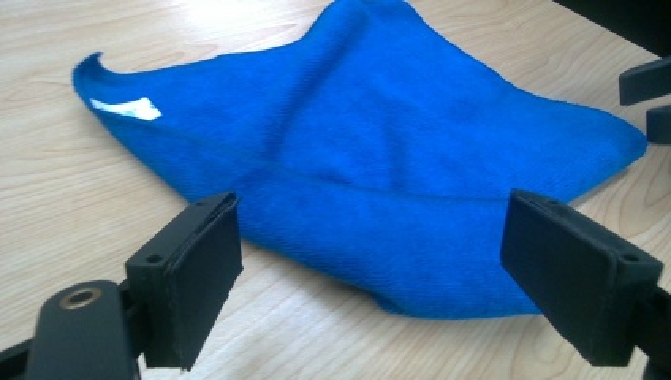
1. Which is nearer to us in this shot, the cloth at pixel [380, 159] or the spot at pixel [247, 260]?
The spot at pixel [247, 260]
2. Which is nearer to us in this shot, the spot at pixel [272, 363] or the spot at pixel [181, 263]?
The spot at pixel [181, 263]
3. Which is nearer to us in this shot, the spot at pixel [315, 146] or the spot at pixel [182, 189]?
The spot at pixel [182, 189]
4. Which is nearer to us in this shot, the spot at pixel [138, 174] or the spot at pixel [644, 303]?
The spot at pixel [644, 303]
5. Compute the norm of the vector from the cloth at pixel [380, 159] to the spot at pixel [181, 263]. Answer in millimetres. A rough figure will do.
157 mm
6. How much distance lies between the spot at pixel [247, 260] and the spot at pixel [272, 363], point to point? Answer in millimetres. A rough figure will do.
47 mm
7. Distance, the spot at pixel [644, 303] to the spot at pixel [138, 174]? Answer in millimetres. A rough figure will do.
203 mm
